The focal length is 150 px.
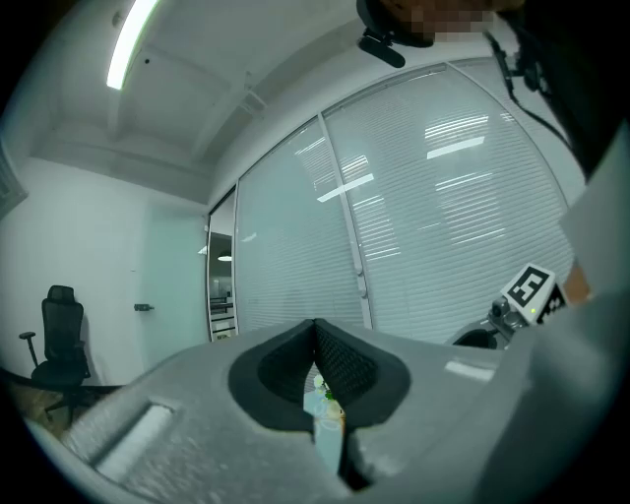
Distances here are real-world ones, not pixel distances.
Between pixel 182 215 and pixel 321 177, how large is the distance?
205.7 centimetres

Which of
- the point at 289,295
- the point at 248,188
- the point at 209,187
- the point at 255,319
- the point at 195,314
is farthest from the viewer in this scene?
the point at 209,187

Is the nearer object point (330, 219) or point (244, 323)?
point (330, 219)

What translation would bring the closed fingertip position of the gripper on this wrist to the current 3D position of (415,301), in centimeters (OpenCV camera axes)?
(39.7, 16.2, 40.6)

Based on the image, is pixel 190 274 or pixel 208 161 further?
pixel 208 161

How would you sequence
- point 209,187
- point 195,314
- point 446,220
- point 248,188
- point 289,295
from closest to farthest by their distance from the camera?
point 446,220 → point 289,295 → point 248,188 → point 195,314 → point 209,187

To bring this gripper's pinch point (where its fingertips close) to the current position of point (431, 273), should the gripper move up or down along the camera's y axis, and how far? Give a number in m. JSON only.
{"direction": "down", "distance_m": 0.044}

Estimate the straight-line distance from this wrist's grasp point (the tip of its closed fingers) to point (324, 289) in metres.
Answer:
0.647

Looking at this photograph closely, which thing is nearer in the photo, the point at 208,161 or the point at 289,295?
the point at 289,295

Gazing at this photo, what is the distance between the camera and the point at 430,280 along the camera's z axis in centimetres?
49.6

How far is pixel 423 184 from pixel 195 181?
9.425 feet

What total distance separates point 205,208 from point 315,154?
201.4 centimetres

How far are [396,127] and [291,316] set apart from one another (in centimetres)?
123.6

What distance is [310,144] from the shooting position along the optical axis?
946mm

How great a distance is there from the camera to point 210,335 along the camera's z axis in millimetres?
1581

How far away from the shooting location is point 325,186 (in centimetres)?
82.0

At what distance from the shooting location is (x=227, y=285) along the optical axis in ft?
6.969

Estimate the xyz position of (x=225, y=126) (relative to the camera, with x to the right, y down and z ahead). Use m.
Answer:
(-1.398, -1.911, 1.722)

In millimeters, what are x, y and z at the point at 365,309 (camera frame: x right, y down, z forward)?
(213, 260, 588)

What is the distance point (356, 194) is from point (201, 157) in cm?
282.8

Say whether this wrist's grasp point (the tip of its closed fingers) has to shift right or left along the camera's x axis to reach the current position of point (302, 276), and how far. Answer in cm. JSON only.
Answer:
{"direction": "left", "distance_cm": 8.0}

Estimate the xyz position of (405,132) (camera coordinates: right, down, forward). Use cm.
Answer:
(47.5, -61.8, 59.9)

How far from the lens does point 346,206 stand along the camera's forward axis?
72.1 cm

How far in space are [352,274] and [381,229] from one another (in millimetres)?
240

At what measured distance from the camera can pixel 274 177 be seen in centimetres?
111.2

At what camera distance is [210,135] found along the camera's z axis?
1.657 m

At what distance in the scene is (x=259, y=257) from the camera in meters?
1.054
